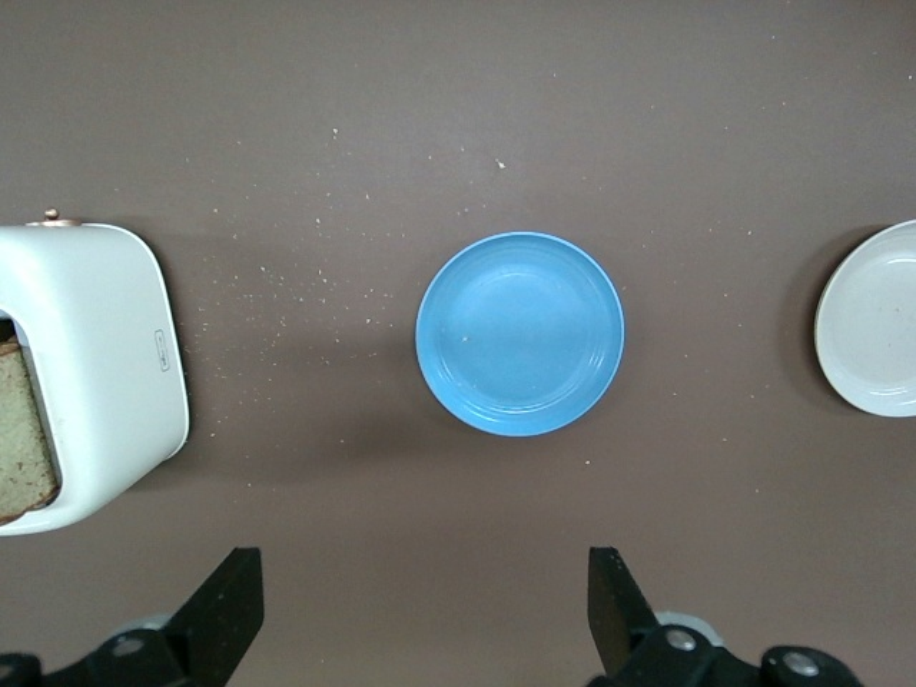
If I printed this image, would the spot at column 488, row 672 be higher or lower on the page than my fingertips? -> The spot at column 488, row 672 is lower in the image.
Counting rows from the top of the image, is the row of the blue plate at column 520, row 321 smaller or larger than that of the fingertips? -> The row number is smaller for the blue plate at column 520, row 321.
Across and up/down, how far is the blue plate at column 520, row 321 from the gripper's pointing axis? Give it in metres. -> Move 0.065 metres to the right and 0.056 metres up.
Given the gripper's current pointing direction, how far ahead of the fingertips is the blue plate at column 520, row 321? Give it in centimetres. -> Roughly 38.3 centimetres ahead of the tips.
